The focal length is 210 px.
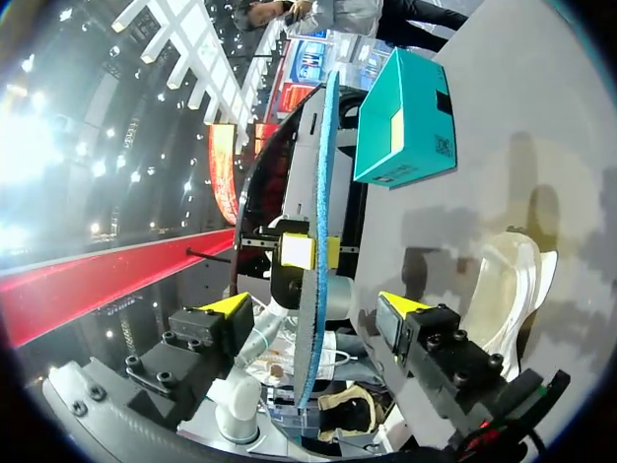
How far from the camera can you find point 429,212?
0.453 metres

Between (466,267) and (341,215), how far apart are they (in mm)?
2428

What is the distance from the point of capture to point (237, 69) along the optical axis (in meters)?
5.423

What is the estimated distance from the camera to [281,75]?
5629 millimetres

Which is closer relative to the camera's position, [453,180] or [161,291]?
[453,180]

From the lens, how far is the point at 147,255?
14.113 feet

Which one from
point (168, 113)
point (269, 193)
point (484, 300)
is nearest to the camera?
point (484, 300)

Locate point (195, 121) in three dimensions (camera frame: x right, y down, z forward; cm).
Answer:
(-349.0, -329.4, 507.3)

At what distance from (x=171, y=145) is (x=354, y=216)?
525.9 cm

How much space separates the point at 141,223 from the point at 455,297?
236.39 inches

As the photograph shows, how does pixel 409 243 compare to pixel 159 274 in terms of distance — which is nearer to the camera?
pixel 409 243

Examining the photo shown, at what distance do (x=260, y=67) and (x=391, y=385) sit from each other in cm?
830.5

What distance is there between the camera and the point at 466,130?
0.984 ft

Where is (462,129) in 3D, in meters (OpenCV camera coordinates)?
(0.323, -0.210, 0.311)

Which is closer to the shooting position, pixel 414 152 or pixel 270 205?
pixel 414 152

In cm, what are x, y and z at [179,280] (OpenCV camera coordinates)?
(-416.9, 162.4, 574.4)

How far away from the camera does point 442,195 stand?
1.318 ft

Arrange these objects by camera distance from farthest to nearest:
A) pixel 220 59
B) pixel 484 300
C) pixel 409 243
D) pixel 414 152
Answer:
pixel 220 59 → pixel 409 243 → pixel 414 152 → pixel 484 300

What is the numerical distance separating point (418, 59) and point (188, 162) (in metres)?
6.530

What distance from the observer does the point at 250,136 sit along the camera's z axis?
5.881 meters

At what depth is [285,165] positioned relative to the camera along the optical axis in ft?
8.695

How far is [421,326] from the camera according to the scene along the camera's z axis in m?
0.070

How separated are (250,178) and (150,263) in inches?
166.97
